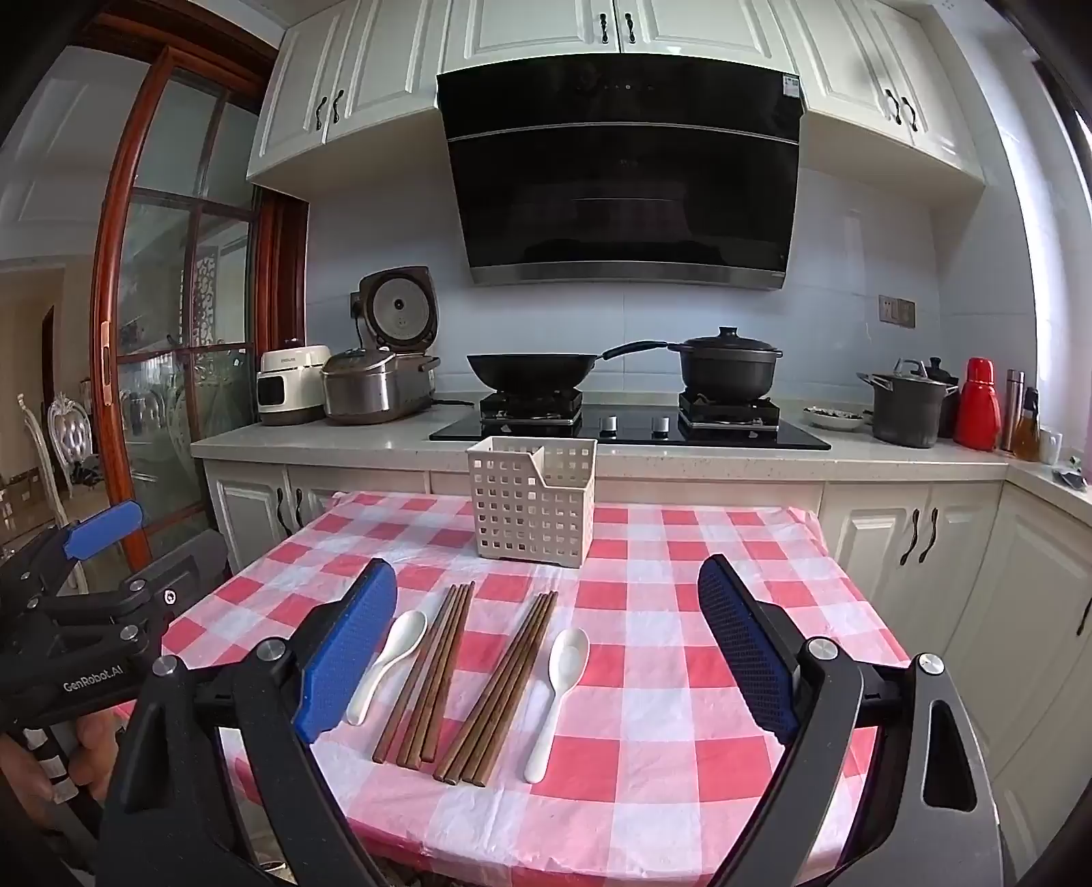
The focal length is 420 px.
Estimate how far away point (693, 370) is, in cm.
87.7
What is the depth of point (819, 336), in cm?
109.2
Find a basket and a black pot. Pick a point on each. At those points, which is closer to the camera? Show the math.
Basket: at (532, 488), depth ≈ 49.3 cm
Black pot: at (908, 402), depth ≈ 66.9 cm
Depths: 49.3 < 66.9
Closer to the camera: basket
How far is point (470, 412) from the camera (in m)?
1.14
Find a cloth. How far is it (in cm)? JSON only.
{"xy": [661, 765], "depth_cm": 22.6}
